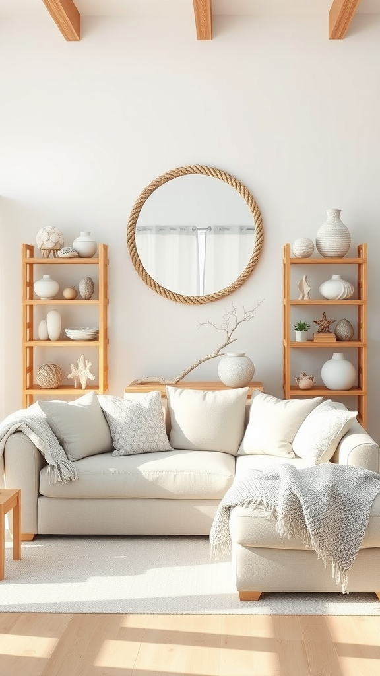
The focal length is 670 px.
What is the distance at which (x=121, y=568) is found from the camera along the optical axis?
10.7 ft

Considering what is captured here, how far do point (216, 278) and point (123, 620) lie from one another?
2.71 meters

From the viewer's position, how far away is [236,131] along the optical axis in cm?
484

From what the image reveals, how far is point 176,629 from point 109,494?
3.60ft

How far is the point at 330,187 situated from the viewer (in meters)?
4.83

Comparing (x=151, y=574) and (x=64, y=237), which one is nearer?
(x=151, y=574)

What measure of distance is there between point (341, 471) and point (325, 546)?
452 mm

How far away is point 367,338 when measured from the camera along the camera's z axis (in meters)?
4.86

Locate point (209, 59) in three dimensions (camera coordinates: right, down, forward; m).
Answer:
(0.14, -1.99, 4.81)

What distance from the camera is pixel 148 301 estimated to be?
494 centimetres

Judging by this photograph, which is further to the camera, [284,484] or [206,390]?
[206,390]

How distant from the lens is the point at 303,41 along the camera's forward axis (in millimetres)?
4777

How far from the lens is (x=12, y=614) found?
9.05 ft

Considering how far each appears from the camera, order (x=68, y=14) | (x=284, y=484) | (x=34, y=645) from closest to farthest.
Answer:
(x=34, y=645) → (x=284, y=484) → (x=68, y=14)

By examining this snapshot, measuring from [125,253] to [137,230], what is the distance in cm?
20

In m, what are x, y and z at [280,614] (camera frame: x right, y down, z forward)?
(0.37, 1.14, 2.77)

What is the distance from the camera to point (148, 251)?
4.90 m

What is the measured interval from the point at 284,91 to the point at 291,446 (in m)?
2.56

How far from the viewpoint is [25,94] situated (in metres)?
4.90

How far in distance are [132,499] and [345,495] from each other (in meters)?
1.23

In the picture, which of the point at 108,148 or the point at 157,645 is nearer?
the point at 157,645

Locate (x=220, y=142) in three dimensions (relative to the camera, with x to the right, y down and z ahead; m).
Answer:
(0.22, -1.41, 4.85)

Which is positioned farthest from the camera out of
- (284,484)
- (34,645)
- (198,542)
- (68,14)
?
(68,14)
